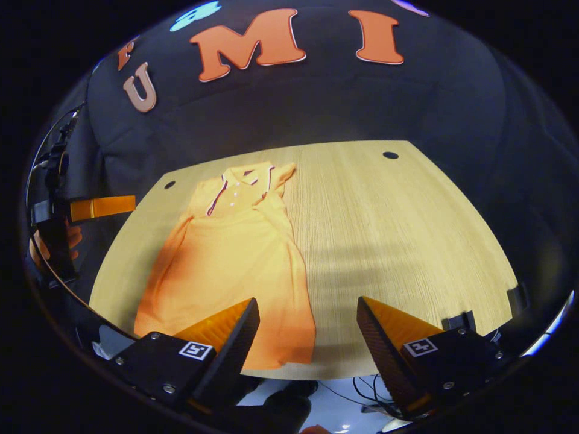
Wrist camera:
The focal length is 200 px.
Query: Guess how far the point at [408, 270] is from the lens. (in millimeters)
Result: 253 millimeters
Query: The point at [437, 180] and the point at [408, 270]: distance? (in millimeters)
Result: 339 millimeters
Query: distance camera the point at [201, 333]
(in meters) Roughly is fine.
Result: 0.08 meters
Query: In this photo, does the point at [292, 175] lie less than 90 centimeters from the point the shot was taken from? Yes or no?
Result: Yes
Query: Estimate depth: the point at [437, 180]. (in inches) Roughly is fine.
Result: 16 inches
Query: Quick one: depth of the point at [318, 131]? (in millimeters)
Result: 646 millimeters
